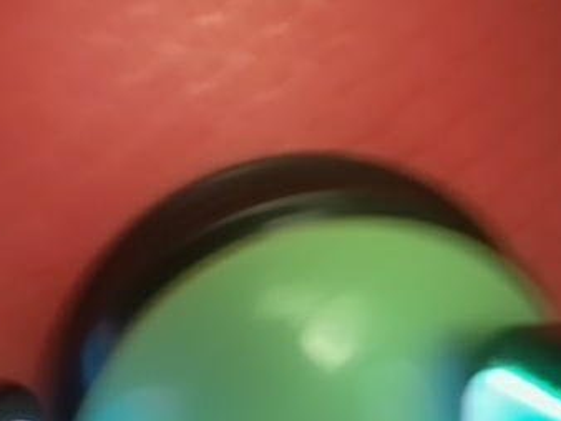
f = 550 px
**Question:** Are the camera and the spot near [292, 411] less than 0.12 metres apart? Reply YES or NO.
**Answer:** YES

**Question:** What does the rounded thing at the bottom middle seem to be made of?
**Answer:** It looks smooth and shiny, perhaps plastic or glazed ceramic, but the blur makes it hard to be sure.

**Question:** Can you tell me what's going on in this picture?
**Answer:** It's a blurry close-up of a smooth, rounded green shape with a dark curved rim, set against a red surface. Dark gripper parts poke in at the lower corners, and the right one has a bright teal glow. It's too blurred to say for sure what the green object is.

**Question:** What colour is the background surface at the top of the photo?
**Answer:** Mostly red.

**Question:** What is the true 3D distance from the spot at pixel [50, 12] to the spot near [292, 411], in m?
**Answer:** roughly 0.078 metres

